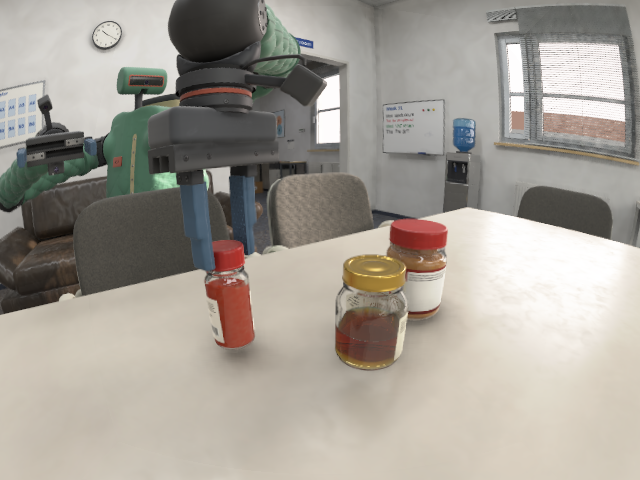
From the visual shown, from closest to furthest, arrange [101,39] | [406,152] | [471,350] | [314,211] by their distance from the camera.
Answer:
[471,350]
[314,211]
[101,39]
[406,152]

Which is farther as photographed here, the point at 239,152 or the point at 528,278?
the point at 528,278

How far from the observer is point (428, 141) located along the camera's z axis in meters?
3.54

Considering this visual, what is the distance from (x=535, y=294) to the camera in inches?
15.30

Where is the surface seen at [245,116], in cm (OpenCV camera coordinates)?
(-6.1, -10.2, 22.7)

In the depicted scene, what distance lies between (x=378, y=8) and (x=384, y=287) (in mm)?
4956

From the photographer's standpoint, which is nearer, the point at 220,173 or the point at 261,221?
the point at 220,173

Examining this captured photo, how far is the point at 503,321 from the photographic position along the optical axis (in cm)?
32.9

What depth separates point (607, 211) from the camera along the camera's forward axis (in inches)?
31.26

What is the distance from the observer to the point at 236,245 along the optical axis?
0.863 feet

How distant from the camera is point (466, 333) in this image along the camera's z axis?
31.4cm

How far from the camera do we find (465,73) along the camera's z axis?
288.8 centimetres

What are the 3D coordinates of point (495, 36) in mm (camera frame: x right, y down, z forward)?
(2028, -2352, 2459)

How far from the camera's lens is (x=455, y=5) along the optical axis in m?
2.65

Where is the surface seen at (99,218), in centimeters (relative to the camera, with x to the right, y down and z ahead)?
(-58.2, -5.7, 63.7)

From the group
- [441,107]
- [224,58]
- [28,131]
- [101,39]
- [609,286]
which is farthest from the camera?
[441,107]

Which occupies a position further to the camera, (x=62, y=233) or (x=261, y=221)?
(x=261, y=221)

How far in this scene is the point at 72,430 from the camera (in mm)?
154

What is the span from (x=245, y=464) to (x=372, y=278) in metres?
0.18

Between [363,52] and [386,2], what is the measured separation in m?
0.95

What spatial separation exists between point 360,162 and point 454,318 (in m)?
4.01

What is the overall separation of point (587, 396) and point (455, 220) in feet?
2.51

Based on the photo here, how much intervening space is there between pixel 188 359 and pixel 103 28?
318.8 centimetres
